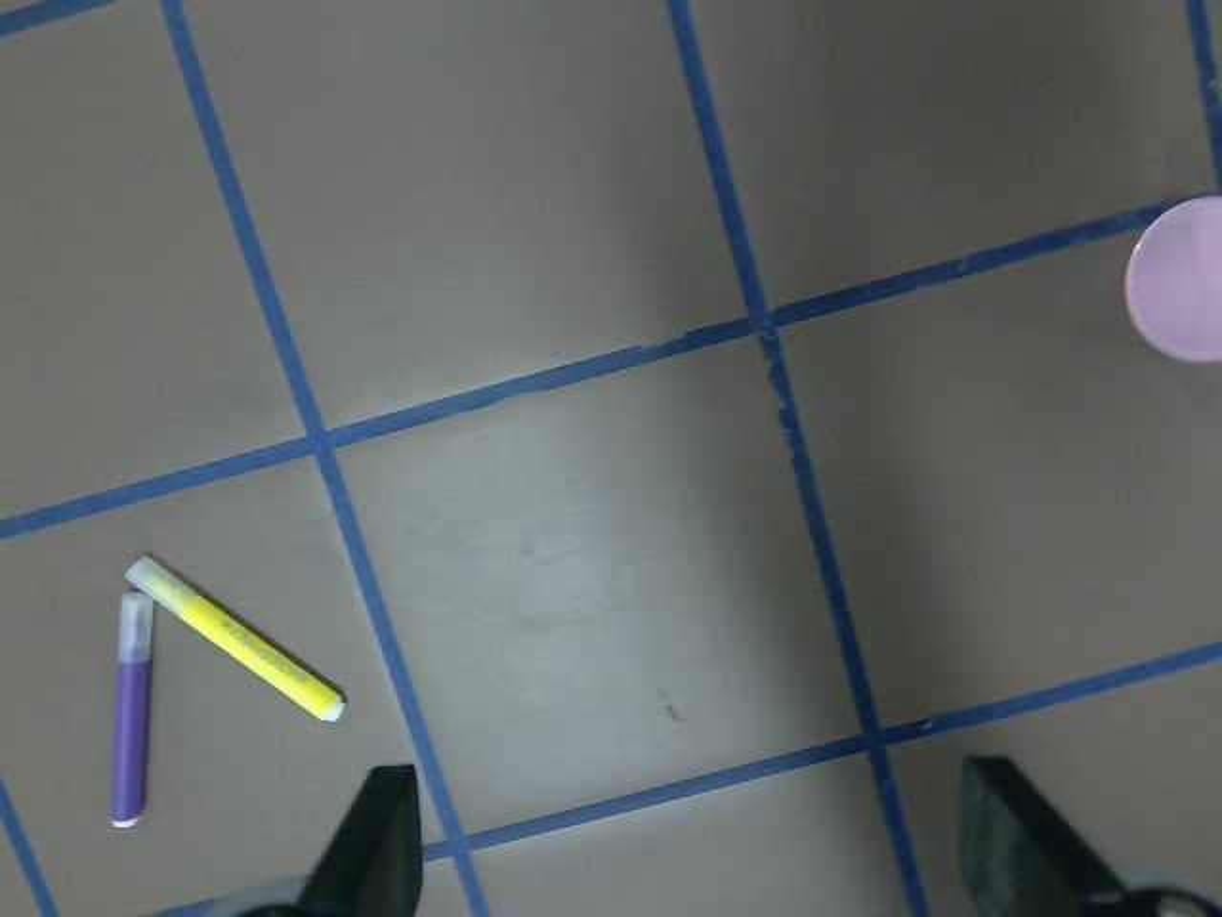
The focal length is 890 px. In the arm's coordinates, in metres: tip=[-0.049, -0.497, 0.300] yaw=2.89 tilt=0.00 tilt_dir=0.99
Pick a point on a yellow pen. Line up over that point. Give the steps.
Yellow pen: at (149, 577)
Going straight down, the gripper lands at: (645, 501)
Gap right in the image ≈ -0.264 m
Gap up in the image ≈ -0.035 m
Image right, in the arm's axes = (cos(yaw), sin(yaw)) = (cos(2.89), sin(2.89)) = (-0.969, 0.249)
Image up, in the arm's axes = (-sin(yaw), cos(yaw)) = (-0.249, -0.969)
Move = gap right · image right + gap up · image up = -0.264 · (-0.969, 0.249) + (-0.035) · (-0.249, -0.969) = (0.265, -0.032) m
Target = tip + move = (-0.049, -0.497) + (0.265, -0.032) = (0.216, -0.529) m
Distance to move = √(0.265² + (-0.032)²) = 0.267 m
Lined up before the move (within 0.02 m)? 0.267 ≥ 0.02, so no
